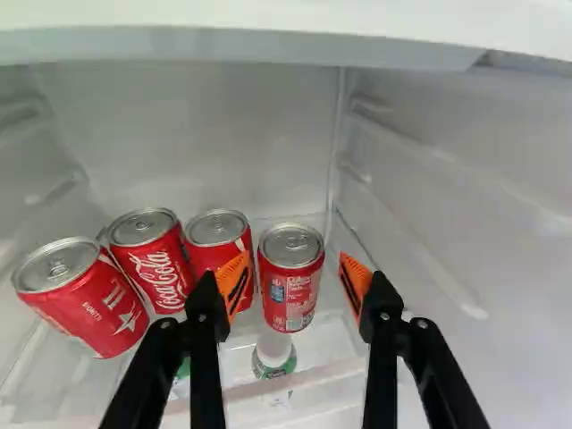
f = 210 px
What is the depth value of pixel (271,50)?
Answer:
6.1 cm
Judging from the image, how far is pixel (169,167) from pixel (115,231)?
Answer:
16.5 cm
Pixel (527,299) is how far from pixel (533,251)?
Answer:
3.1 cm
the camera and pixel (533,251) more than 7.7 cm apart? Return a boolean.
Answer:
true
